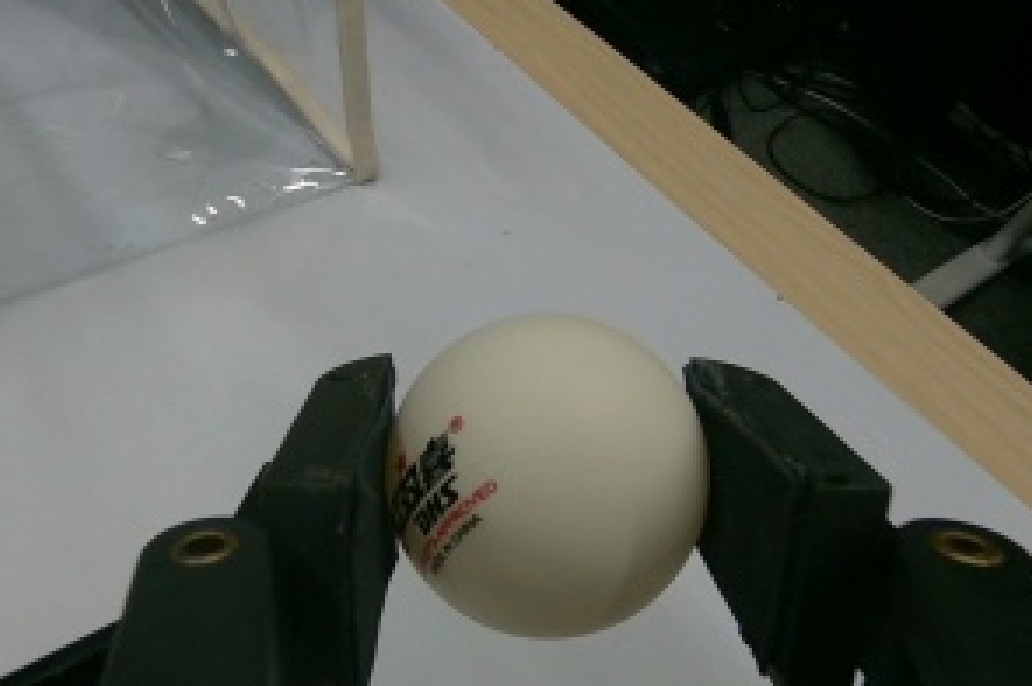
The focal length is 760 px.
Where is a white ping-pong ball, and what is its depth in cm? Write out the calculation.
Location: (547, 442)
Endpoints: (547, 316), (547, 635)
Size in the image = 635 - 316 = 319 px
Actual size ~ 3.6 cm
Distance = focal length * actual size / size in the image = 760 * 3.6 / 319 = 8.6 cm
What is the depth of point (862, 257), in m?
0.385
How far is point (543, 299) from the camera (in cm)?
29.8
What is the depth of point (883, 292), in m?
0.370
